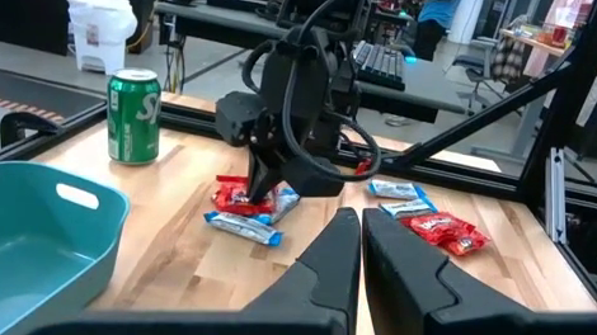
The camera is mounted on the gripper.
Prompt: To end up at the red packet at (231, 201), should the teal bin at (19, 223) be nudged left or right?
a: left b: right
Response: b

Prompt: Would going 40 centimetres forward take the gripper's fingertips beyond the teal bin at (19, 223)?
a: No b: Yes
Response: b

